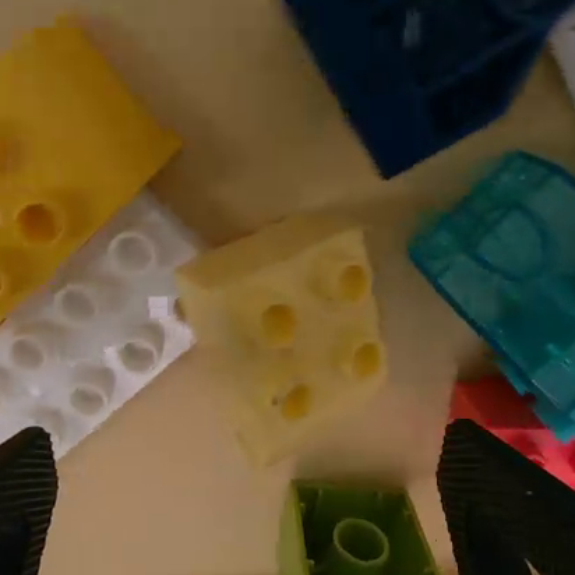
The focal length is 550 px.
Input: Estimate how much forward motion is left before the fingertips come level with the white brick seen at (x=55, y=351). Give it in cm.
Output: ~2.9 cm
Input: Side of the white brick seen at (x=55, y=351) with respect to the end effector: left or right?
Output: left
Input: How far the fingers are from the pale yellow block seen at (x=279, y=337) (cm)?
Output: ~2.2 cm
